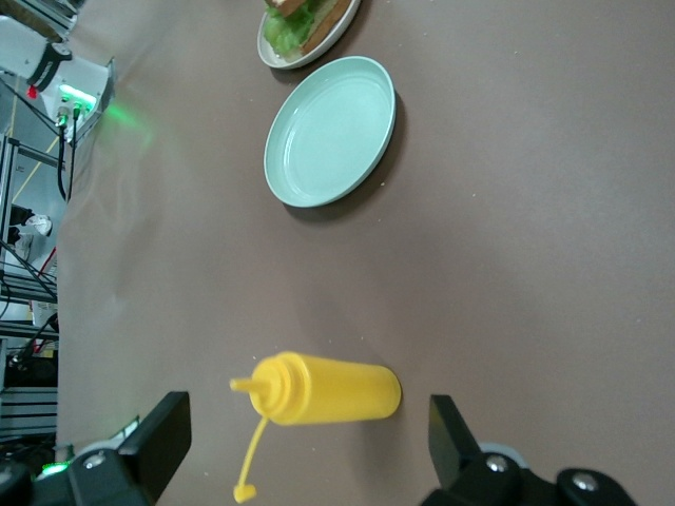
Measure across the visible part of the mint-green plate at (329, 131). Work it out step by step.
True size ≈ 19.7 cm
Edge pixels: (284, 202), (378, 62)
Apparent size = √((378 − 284)² + (202 − 62)²) = 169 px
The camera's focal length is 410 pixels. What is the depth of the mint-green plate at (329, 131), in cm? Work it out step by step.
Distance = focal length × true size / apparent size = 410 × 19.7 / 169 = 47.8 cm
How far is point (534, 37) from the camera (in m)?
0.392
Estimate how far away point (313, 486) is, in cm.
39.9
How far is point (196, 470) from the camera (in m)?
0.501
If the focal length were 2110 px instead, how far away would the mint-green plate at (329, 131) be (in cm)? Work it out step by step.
Distance = focal length × true size / apparent size = 2110 × 19.7 / 169 = 246.0 cm
